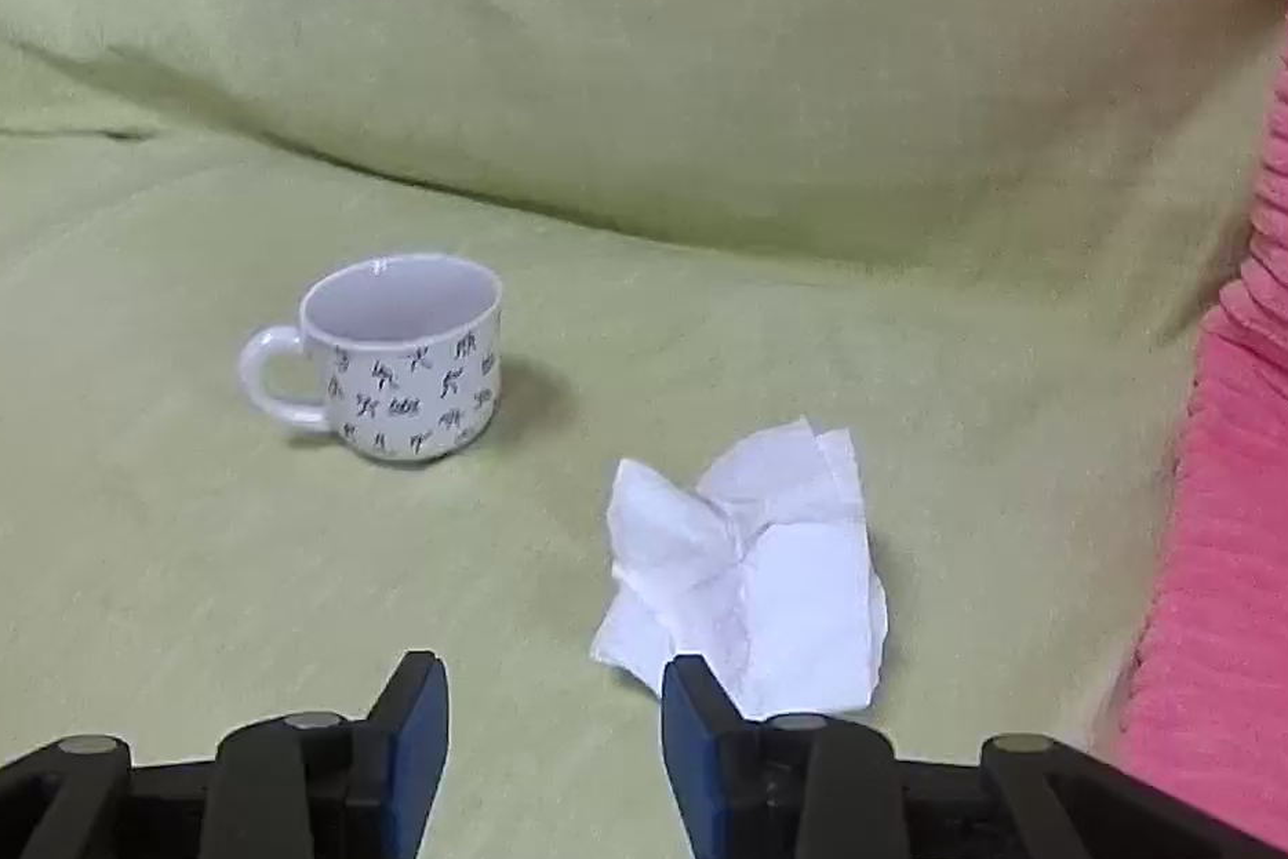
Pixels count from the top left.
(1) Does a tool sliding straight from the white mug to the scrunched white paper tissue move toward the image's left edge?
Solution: no
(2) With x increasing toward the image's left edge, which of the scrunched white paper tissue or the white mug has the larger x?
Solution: the white mug
